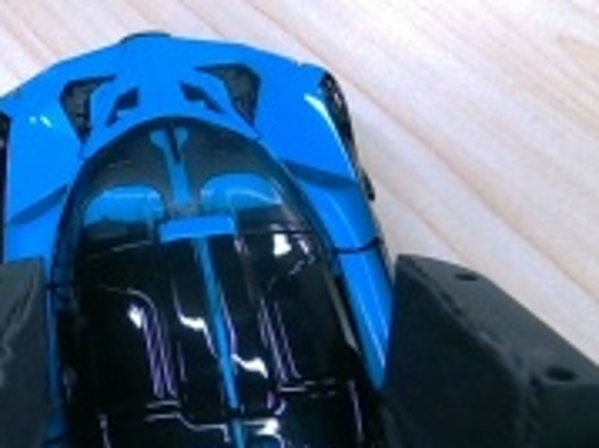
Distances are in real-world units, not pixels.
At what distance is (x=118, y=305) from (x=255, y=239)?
19 millimetres

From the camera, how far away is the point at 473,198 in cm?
16.1

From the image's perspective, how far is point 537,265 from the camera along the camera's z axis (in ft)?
0.505

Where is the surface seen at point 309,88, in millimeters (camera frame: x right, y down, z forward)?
(1, -24, 134)

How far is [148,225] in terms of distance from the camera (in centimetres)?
9.5

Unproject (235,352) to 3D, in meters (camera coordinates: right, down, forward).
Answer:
(-0.008, 0.015, 0.084)

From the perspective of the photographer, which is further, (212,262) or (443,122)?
(443,122)

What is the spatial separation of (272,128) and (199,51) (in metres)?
0.030

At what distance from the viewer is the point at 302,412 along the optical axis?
0.082 m

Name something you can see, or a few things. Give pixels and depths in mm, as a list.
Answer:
- blue car [202, 289]: 87 mm

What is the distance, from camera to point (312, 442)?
0.081m

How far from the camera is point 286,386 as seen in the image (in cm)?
8.3

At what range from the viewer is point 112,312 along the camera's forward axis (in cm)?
8.6

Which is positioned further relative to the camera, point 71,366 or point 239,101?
point 239,101

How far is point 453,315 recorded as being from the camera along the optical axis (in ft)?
0.266

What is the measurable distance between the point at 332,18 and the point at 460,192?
0.056m

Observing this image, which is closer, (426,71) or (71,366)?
(71,366)

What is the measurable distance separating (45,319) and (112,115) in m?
0.056
